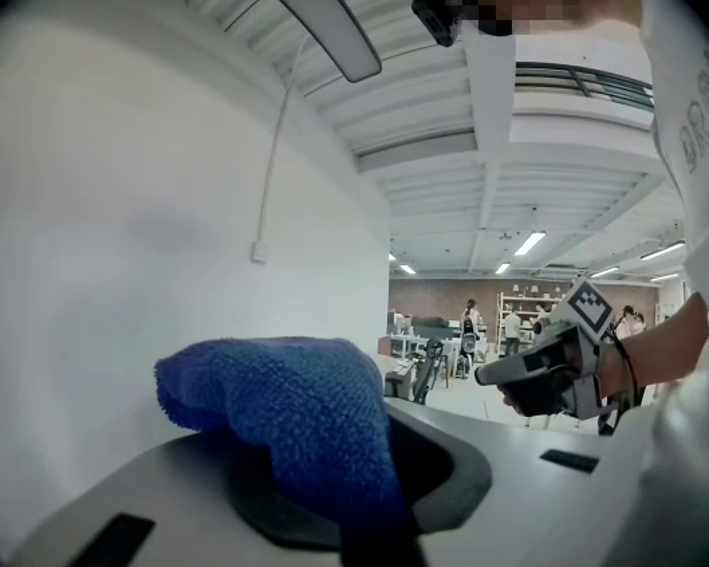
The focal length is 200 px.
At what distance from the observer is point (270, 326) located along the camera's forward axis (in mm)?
949

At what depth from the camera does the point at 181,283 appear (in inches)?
23.13

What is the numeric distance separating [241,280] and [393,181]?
6.548 ft

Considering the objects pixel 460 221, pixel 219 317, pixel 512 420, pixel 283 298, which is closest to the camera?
pixel 219 317

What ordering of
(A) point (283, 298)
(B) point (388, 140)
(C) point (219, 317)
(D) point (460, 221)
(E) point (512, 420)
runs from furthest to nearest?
(D) point (460, 221)
(E) point (512, 420)
(B) point (388, 140)
(A) point (283, 298)
(C) point (219, 317)

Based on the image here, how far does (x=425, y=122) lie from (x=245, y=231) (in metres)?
1.525

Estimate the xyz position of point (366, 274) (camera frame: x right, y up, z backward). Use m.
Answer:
(0.117, 0.092, -1.950)

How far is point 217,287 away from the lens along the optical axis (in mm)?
715

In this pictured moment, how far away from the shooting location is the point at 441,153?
1.395 metres

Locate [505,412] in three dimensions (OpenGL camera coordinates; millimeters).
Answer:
(2036, -1672, -2014)

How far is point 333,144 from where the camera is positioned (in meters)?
1.443

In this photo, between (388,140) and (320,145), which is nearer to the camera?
(320,145)

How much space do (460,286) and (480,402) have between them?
264.5cm

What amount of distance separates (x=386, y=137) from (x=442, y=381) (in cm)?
363.9

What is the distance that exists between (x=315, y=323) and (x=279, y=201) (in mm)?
760

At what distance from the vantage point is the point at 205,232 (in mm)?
670

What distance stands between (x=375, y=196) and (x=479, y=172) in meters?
1.124

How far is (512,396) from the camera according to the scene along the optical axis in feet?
0.610

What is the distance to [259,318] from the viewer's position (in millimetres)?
894

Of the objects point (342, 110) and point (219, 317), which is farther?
point (342, 110)

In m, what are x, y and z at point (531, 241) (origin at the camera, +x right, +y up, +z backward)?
(2.479, 0.622, -2.310)

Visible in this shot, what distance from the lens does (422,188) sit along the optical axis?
222.9 centimetres

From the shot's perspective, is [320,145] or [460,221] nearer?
[320,145]
